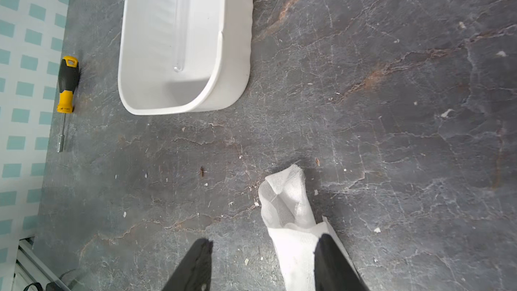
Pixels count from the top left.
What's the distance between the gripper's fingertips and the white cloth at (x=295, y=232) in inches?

4.0

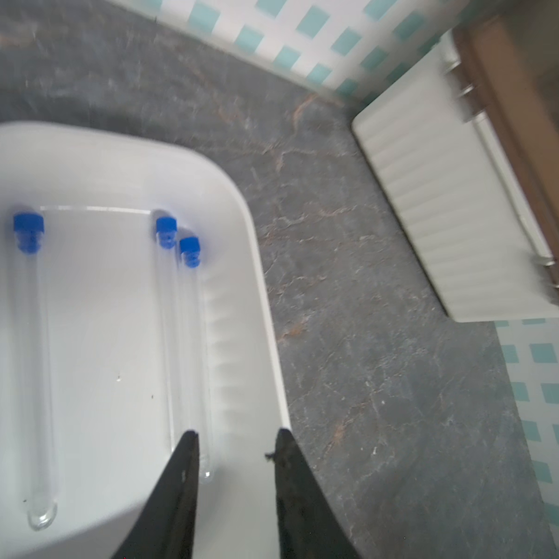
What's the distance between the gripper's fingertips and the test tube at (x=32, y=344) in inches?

5.6

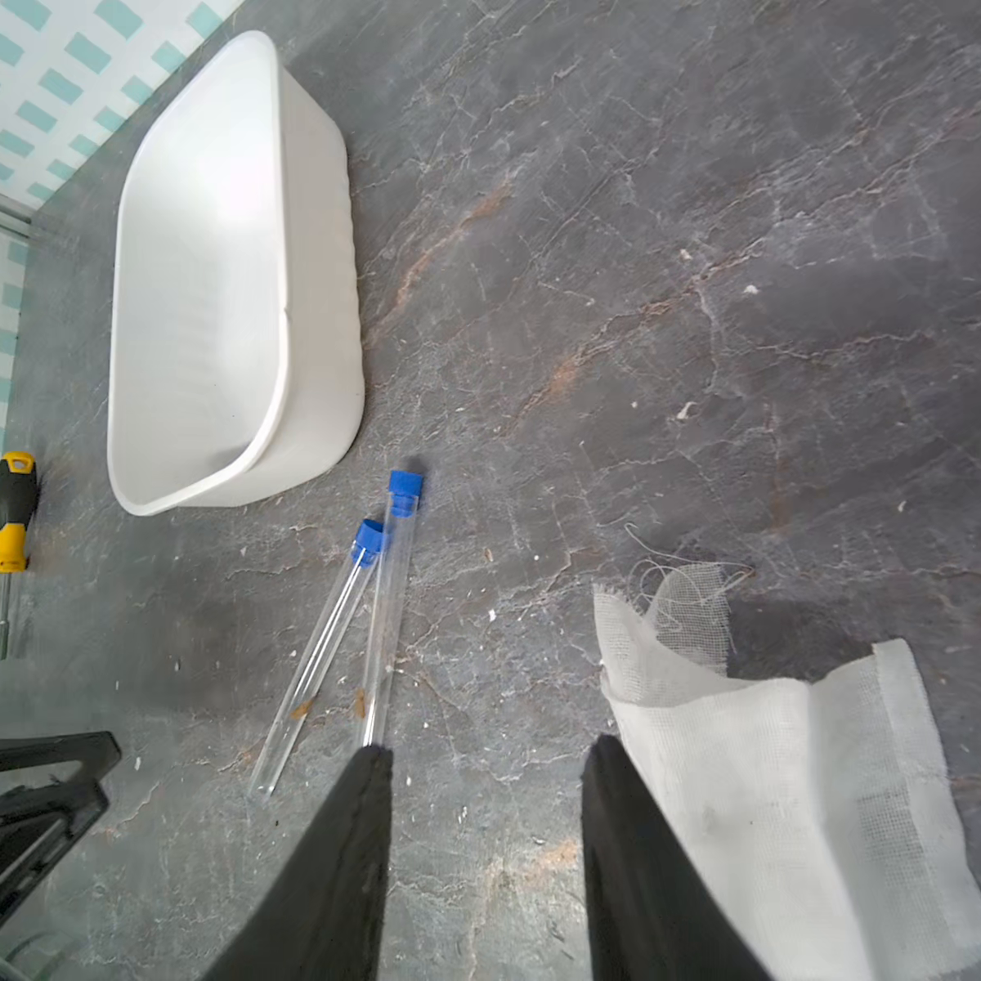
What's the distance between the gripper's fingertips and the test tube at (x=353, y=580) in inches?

8.1

